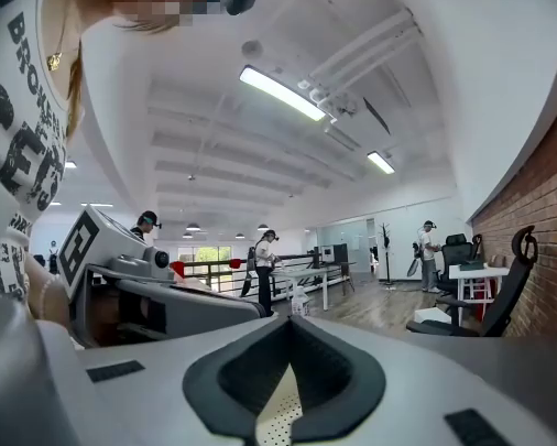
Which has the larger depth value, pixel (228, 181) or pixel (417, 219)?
pixel (228, 181)
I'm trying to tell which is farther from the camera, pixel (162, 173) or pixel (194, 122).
pixel (162, 173)
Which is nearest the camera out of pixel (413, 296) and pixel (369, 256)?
pixel (413, 296)
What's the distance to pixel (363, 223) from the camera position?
502 cm
